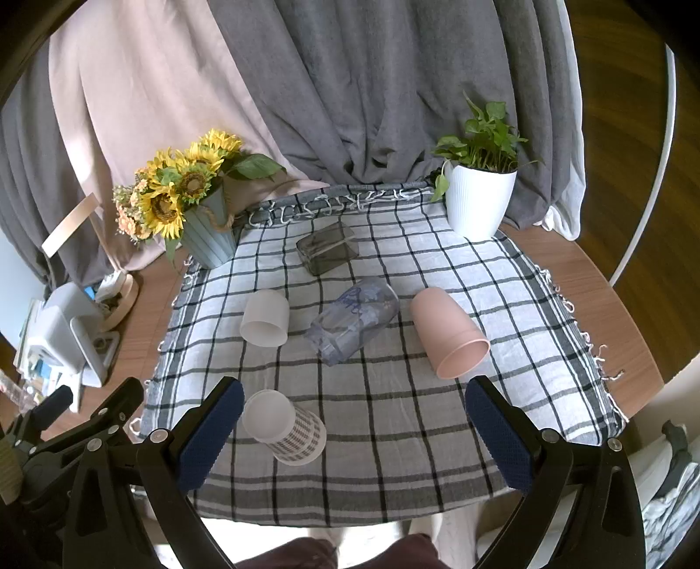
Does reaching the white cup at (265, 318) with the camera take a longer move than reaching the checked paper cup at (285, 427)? yes
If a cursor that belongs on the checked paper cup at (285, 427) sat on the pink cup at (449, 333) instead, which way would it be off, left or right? right
